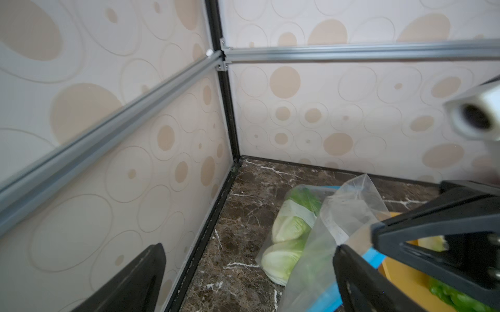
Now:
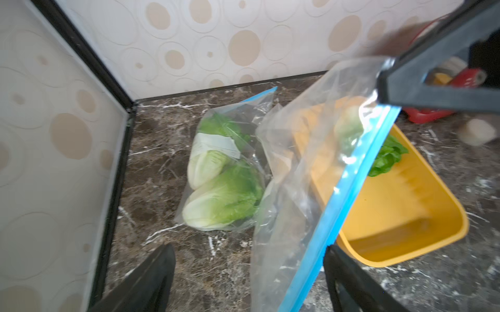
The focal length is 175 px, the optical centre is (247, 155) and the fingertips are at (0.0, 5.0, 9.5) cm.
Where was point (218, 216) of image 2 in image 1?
[290, 275]
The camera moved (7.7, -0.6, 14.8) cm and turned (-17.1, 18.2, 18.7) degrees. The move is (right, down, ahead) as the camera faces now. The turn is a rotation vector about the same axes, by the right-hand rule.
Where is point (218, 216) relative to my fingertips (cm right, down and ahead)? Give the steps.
Match in image 1: (290, 275)
Lens distortion: small
Corrected for the turn = (290, 275) rotated by (17.1, -18.2, -18.7) degrees = (255, 199)
Disparity in x = 255 - 218 = 37 px
Pixels from centre = 255 - 247 = 8 px
Depth = (focal length * move right - pixels from centre * move ahead) / disparity = (175 * 7.7 - 8 * 14.8) / 37 = (1347.5 - 118.4) / 37 = 1229.1 / 37 = 33.2 cm
Right of the camera: about -5.6 cm
Down from the camera: about 10.9 cm
From the fingertips = (right, down, depth) - fingertips = (-5.6, 10.9, 33.2) - (0.0, 5.0, 9.5) = (-5.6, 5.9, 23.7) cm
Would closing now pinch that exact spot? no
